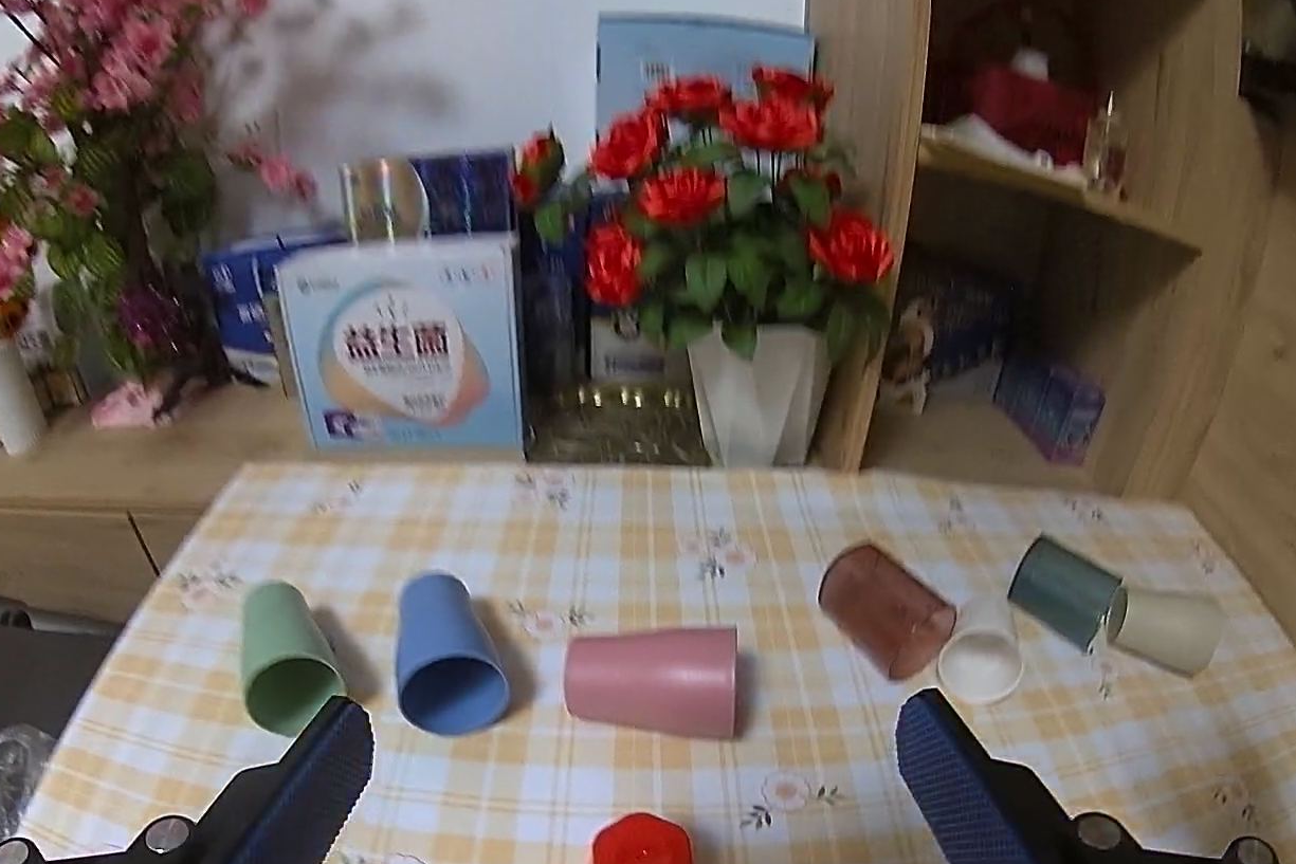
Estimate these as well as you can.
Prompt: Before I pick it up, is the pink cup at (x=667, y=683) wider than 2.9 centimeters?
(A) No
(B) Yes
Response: (B)

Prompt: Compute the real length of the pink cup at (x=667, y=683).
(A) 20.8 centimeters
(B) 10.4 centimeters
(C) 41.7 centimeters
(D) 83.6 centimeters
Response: (B)

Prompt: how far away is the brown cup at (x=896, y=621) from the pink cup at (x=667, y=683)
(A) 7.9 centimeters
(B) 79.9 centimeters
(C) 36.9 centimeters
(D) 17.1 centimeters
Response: (D)

